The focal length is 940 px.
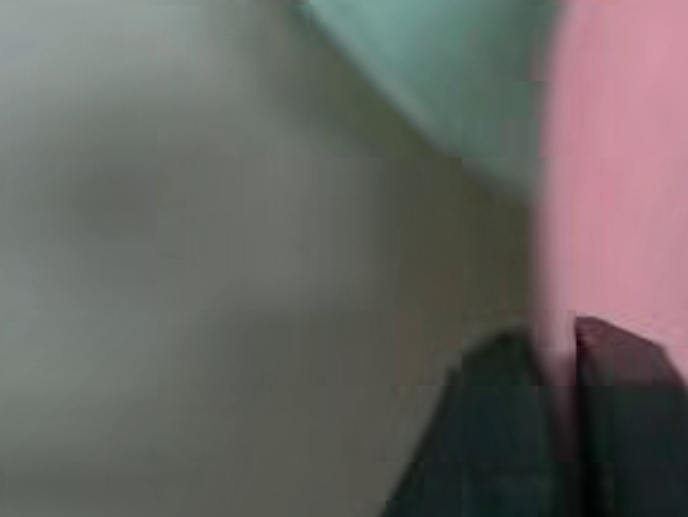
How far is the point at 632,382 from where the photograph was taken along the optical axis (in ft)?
0.250

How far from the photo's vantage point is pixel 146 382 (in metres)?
0.140

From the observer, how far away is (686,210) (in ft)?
0.383

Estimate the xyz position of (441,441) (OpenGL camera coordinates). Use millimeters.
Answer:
(8, -15, -74)

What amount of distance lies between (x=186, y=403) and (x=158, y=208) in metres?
0.035

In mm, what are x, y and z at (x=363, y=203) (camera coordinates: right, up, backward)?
(3, 9, -150)

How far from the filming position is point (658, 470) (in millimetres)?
67

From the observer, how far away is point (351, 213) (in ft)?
0.491

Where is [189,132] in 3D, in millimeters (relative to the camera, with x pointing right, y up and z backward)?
(-25, 21, -162)

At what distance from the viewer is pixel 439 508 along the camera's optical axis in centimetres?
6.8

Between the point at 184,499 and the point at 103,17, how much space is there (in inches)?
3.60

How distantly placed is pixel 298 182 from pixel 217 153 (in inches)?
0.60

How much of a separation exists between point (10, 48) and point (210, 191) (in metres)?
0.050

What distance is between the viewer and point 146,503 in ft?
0.428

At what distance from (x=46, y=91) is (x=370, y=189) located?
6.1 centimetres

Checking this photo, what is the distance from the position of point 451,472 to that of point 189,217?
92mm

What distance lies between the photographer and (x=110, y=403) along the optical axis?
13.9cm

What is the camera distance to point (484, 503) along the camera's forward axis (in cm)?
6.7
